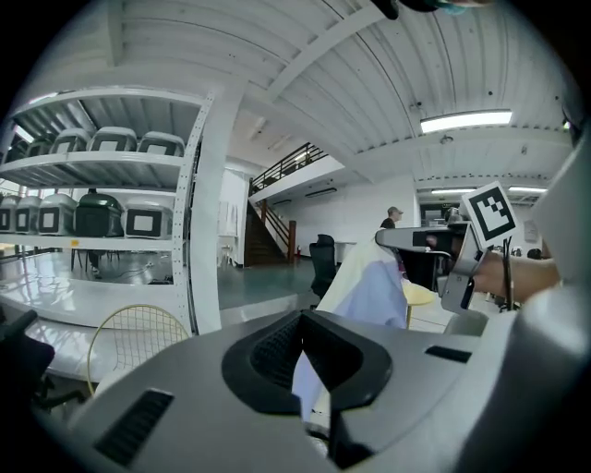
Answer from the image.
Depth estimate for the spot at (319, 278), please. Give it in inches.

68.1 in

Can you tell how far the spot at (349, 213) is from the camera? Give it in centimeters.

405.3 cm

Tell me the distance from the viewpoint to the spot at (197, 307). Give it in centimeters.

97.6 cm

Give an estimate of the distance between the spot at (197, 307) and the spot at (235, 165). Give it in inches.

291.3 in

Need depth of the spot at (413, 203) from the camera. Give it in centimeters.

275.3 cm

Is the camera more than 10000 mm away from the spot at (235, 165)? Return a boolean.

False

